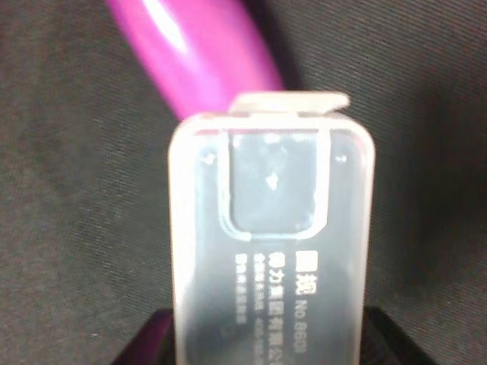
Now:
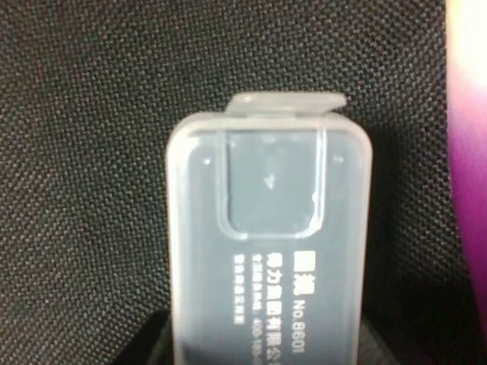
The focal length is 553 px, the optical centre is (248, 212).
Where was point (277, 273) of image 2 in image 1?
moved
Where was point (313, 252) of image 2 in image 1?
moved
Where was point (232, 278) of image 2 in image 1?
moved
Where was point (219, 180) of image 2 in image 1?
moved
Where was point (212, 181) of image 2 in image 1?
moved
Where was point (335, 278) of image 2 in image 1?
moved
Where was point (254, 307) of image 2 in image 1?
moved
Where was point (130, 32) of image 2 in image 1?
out of view
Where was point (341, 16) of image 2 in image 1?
out of view
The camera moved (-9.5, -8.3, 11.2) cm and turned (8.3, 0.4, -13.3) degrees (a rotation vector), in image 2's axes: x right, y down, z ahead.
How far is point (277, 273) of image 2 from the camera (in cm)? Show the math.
Match in image 1: it moved, so can't triangulate
Estimated depth ≈ 9.5 cm
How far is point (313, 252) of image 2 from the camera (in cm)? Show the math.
Match in image 1: it moved, so can't triangulate
Estimated depth ≈ 9.5 cm
